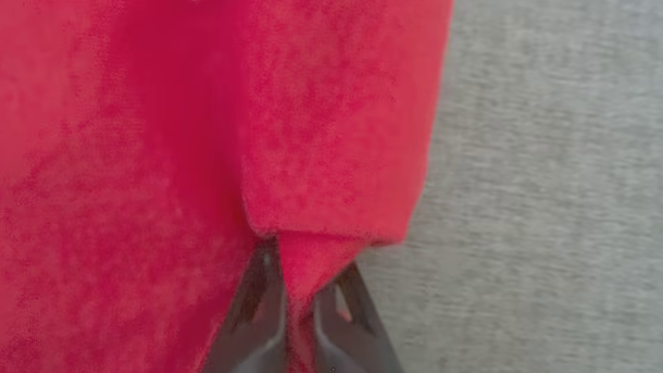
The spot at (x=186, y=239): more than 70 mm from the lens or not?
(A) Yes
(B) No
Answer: (A) Yes
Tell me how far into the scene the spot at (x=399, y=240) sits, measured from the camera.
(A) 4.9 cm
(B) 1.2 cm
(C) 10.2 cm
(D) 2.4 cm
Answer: (C) 10.2 cm
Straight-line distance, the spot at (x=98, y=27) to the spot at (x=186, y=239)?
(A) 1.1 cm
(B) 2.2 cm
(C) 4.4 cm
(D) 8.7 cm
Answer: (C) 4.4 cm
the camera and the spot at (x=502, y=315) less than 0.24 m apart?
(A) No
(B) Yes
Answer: (B) Yes
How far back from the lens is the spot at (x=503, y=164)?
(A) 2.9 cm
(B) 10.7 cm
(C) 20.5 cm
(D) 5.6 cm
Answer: (B) 10.7 cm
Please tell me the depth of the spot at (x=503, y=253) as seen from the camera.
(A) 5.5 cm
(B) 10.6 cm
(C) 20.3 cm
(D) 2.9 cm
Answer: (B) 10.6 cm
